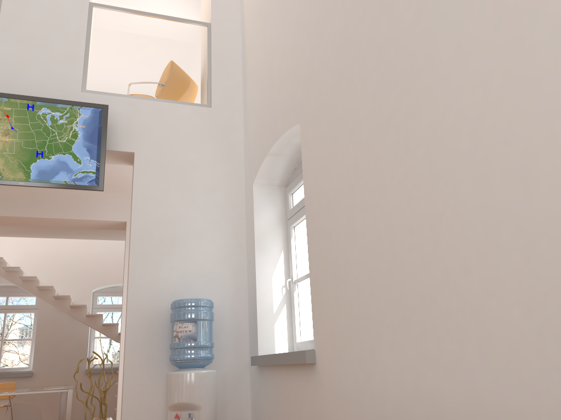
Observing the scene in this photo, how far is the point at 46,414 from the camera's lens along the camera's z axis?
9.34 metres

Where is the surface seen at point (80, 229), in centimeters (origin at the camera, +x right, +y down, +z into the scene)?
(-358, 35, 871)

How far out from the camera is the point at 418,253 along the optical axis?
2100 millimetres

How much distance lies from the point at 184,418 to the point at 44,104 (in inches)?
119

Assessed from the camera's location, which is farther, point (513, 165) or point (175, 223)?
point (175, 223)

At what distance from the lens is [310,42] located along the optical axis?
11.4 ft

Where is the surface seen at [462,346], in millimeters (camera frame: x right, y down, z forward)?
(676, 510, 1804)

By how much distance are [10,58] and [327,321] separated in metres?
4.01

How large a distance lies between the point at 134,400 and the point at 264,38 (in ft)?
11.5

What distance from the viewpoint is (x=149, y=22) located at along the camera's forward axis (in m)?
5.34

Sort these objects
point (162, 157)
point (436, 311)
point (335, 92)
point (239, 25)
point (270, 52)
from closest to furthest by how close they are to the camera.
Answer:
1. point (436, 311)
2. point (335, 92)
3. point (270, 52)
4. point (162, 157)
5. point (239, 25)

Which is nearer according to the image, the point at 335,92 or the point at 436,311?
the point at 436,311

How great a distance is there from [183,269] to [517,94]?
141 inches

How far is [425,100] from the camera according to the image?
2.11 metres

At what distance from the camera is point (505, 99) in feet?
5.48

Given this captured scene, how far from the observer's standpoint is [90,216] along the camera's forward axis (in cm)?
688

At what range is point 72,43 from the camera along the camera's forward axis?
4.95 meters

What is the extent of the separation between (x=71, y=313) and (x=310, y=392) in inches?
300

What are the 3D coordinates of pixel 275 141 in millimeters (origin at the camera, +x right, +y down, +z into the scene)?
(-40, -582, 4143)

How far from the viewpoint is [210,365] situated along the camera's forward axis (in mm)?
4429

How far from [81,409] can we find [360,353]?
884 cm

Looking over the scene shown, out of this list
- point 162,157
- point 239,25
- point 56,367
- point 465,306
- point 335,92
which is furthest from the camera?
point 56,367

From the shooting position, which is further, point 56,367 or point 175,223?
point 56,367
